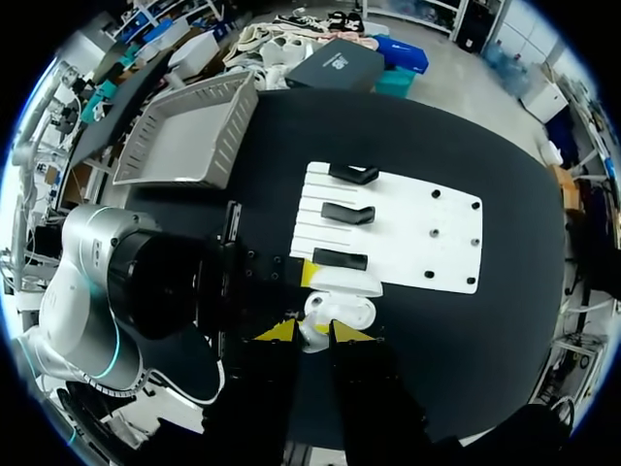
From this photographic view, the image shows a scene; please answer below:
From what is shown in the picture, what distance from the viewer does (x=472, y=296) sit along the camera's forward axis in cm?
25.1

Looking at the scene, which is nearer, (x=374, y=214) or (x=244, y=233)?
(x=374, y=214)

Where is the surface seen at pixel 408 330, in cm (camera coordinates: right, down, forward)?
(13.8, 12.9, 26.2)

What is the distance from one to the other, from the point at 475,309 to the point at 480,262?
0.254ft

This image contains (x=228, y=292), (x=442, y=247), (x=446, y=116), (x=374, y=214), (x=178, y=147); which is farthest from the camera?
(x=178, y=147)

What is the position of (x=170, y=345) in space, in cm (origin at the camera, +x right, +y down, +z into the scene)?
(-30.1, 21.1, 30.9)

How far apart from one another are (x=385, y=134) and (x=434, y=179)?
0.110m

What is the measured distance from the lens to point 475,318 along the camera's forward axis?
0.806 feet

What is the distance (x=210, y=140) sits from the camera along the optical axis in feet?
1.126

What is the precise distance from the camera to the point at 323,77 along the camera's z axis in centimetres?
47.0

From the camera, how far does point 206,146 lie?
0.343m

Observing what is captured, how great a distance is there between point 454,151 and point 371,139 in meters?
0.159

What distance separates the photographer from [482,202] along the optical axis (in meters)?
0.263

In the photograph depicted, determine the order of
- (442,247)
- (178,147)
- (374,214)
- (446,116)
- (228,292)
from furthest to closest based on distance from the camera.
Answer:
1. (178,147)
2. (446,116)
3. (442,247)
4. (374,214)
5. (228,292)

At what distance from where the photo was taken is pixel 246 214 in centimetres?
31.1

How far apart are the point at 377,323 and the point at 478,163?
1.120 feet

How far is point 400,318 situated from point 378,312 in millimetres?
35

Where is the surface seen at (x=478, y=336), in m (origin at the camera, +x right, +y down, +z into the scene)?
(0.282, 0.159, 0.241)

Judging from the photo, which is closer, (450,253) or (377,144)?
(450,253)

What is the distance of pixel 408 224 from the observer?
0.271m

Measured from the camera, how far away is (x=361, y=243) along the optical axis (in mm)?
277

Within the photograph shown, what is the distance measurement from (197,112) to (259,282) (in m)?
0.479

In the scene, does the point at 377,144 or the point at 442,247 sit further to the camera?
the point at 377,144
